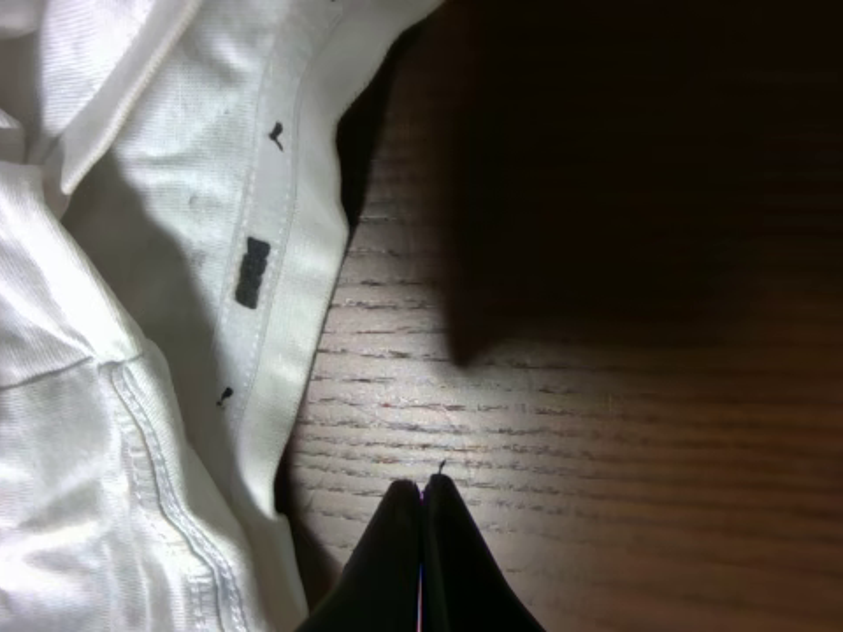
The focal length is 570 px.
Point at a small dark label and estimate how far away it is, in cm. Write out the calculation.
Position in the image: (253, 272)
Opposite edges: (244, 305), (259, 240)
Apparent size = √((259 − 244)² + (305 − 240)²) = 67 px
Real size ≈ 1.3 cm
Depth = focal length × real size / apparent size = 570 × 1.3 / 67 = 11.1 cm
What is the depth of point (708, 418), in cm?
11.0
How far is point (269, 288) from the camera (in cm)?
10.8
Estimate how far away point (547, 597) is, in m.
0.13
